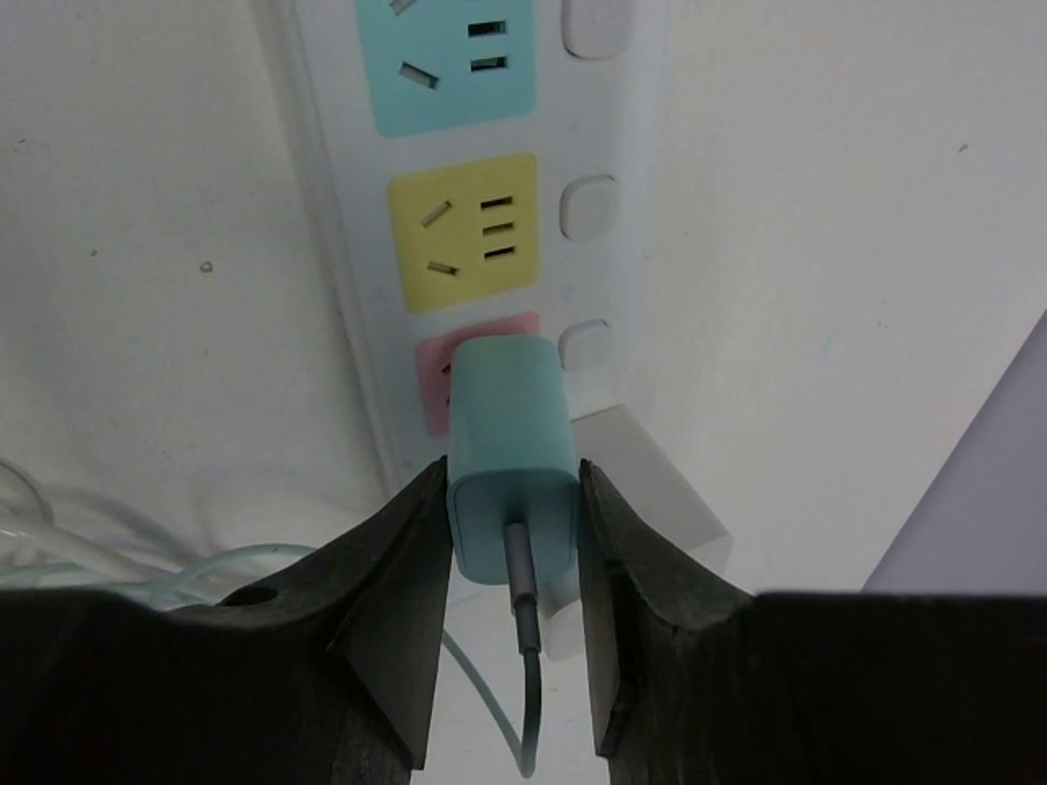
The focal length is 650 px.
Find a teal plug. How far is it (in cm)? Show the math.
Position in the image: (511, 453)
Endpoints: (448, 463), (575, 456)
Size in the image = sqrt((575 - 448)**2 + (463 - 456)**2) = 127 px
Physical size ~ 2.6 cm
Depth = focal length * physical size / size in the image = 650 * 2.6 / 127 = 13.3 cm
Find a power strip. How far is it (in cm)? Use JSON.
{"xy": [481, 131], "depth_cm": 12.8}
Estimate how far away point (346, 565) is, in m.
0.085
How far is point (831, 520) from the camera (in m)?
0.416
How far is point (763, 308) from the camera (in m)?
0.250
